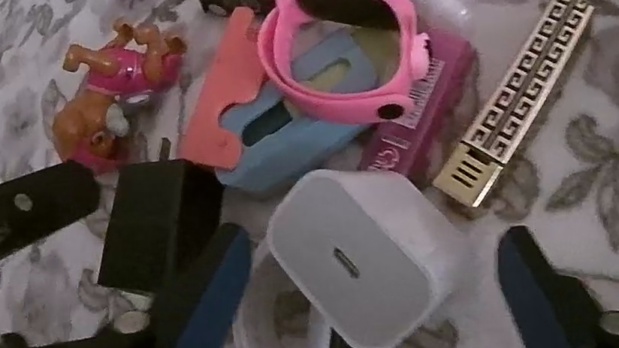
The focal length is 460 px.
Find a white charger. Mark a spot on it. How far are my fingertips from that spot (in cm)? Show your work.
Where the fingertips would meet: pixel (373, 235), depth ≈ 12.9 cm
White charger: pixel (363, 244), depth ≈ 9.6 cm
Forward = object depth − fingertip depth = 9.6 − 12.9 = -3.3 cm
Right of the fingertips ≈ -0.2 cm
Down from the fingertips ≈ -0.7 cm
Total distance = √(forward² + right² + down²) = √((-3.3)² + (-0.2)² + (-0.7)²) = 3.4 cm
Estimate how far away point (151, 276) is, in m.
0.138
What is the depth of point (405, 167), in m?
0.147
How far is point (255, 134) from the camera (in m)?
0.162
